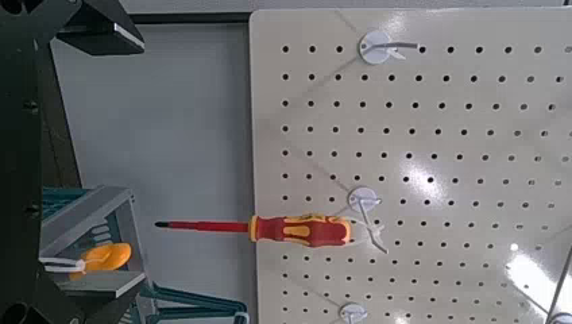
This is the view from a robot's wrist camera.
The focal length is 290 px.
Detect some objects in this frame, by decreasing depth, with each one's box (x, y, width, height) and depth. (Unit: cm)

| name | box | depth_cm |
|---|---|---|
| white pegboard hook | [348, 186, 41, 68] | 35.5 |
| white pegboard | [251, 8, 321, 316] | 32.3 |
| white pegboard hook | [359, 30, 61, 35] | 30.4 |
| orange handled tool | [155, 213, 196, 34] | 28.2 |

